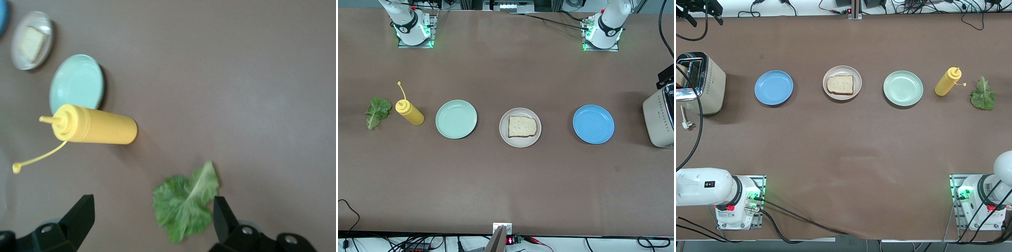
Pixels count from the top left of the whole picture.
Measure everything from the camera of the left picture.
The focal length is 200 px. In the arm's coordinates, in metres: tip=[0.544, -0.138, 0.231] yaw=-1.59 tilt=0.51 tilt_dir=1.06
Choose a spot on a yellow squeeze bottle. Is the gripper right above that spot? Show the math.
Yellow squeeze bottle: at (94, 125)
Going straight down, the gripper lands at: (219, 172)
Gap right in the picture ≈ -0.184 m
Gap up in the picture ≈ 0.085 m
Picture right, in the arm's axes = (cos(yaw), sin(yaw)) = (cos(-1.59), sin(-1.59)) = (-0.019, -1.000)
Picture up, in the arm's axes = (-sin(yaw), cos(yaw)) = (1.000, -0.019)
Move = gap right · picture right + gap up · picture up = -0.184 · (-0.019, -1.000) + 0.085 · (1.000, -0.019) = (0.088, 0.182) m
Goal = tip + move = (0.544, -0.138) + (0.088, 0.182) = (0.632, 0.044) m
Distance to move = √(0.088² + 0.182²) = 0.202 m
Lined up (within 0.02 m)? 0.202 ≥ 0.02, so no
